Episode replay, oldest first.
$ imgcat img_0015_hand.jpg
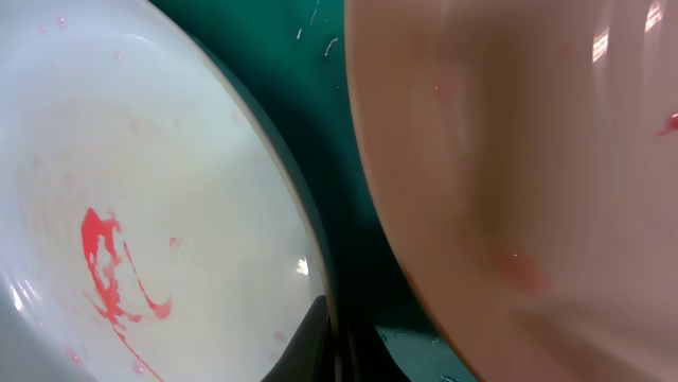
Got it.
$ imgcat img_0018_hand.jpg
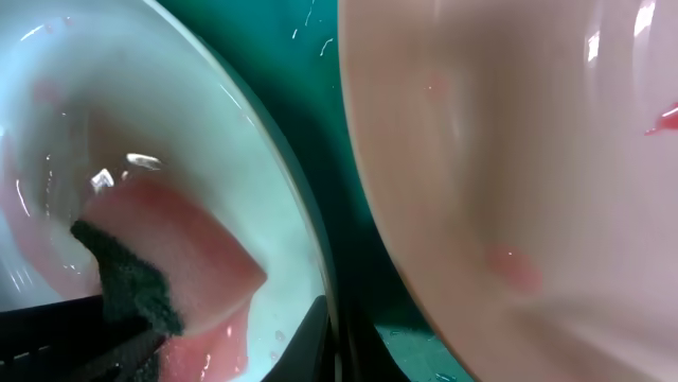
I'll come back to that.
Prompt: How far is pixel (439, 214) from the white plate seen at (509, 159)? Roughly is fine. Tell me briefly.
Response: About 19 mm apart.

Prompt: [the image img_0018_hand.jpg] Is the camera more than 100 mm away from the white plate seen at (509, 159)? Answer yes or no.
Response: No

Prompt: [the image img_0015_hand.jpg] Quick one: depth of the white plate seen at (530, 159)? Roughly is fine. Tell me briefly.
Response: About 68 mm.

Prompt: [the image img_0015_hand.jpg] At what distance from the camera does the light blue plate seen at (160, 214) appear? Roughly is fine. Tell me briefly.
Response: Roughly 113 mm from the viewpoint.

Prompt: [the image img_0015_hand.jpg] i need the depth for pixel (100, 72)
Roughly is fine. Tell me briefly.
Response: Depth: 106 mm.

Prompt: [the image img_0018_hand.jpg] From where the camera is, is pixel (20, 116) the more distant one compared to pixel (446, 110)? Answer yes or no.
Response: Yes

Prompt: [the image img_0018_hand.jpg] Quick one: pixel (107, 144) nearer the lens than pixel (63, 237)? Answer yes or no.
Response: Yes

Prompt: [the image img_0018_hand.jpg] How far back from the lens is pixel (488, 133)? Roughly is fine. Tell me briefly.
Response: 72 mm or so.

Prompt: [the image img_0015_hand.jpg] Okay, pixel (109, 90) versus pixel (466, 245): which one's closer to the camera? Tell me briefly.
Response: Pretty sure it's pixel (466, 245).

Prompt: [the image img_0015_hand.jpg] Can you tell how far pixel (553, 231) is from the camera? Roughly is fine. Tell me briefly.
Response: Roughly 72 mm from the viewpoint.

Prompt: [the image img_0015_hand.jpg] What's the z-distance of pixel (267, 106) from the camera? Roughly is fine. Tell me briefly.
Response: Approximately 90 mm.

